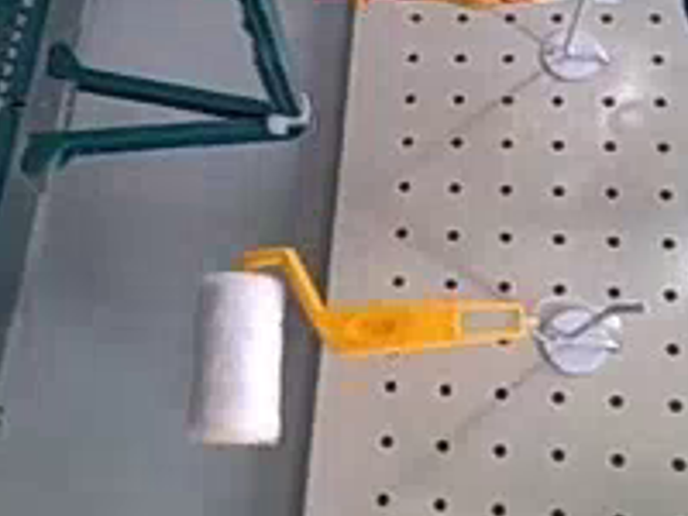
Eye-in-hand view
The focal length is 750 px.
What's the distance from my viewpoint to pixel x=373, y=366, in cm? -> 40.3 centimetres.
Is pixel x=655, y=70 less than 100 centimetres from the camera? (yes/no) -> Yes.
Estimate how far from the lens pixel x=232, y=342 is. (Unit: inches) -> 13.1 inches.
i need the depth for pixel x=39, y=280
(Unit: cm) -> 48.0 centimetres.
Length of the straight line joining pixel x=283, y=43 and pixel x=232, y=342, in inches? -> 5.4 inches.
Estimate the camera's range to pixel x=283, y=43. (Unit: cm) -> 26.1 centimetres.
